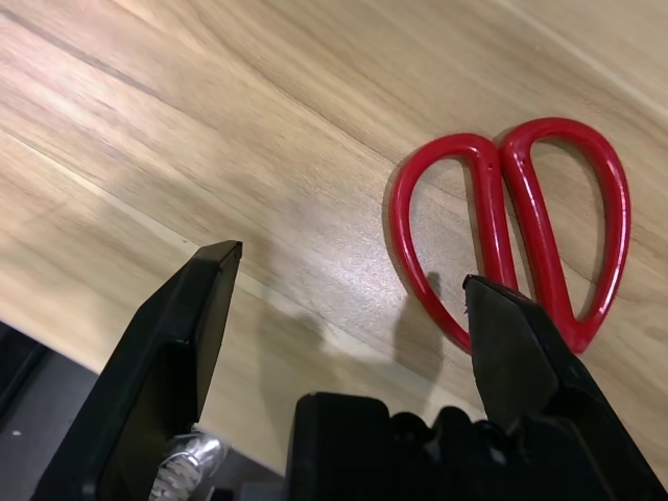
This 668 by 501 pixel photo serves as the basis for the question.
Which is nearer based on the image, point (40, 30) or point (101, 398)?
point (101, 398)

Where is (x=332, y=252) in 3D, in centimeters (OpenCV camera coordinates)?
(0.0, -0.1, 14.3)

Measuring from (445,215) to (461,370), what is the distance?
2.14 inches

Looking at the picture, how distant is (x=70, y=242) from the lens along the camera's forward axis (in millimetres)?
142

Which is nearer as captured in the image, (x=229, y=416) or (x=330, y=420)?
(x=330, y=420)

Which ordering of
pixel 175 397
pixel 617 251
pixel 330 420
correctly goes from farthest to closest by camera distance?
pixel 617 251 → pixel 175 397 → pixel 330 420

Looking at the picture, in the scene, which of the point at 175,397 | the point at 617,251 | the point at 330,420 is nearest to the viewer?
the point at 330,420

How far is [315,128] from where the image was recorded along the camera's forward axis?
0.141 metres

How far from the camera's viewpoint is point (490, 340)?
107mm

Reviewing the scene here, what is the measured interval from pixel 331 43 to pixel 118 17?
0.074 meters

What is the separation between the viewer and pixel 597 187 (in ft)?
0.466

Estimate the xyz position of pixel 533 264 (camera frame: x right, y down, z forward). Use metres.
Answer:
(0.068, 0.004, 0.138)

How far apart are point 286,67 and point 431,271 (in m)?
0.087

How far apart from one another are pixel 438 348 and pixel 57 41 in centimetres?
17.0

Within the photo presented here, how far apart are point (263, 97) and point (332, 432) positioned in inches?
4.60

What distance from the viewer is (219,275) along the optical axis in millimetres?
97

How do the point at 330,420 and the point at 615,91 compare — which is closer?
the point at 330,420

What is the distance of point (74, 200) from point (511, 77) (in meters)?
0.156

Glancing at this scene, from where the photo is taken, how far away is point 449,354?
0.143 metres

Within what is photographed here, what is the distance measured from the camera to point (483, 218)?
137mm

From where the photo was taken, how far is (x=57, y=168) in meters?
0.142

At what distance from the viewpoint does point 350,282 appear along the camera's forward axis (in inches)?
5.65

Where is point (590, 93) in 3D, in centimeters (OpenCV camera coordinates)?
(8.8, -5.4, 13.8)
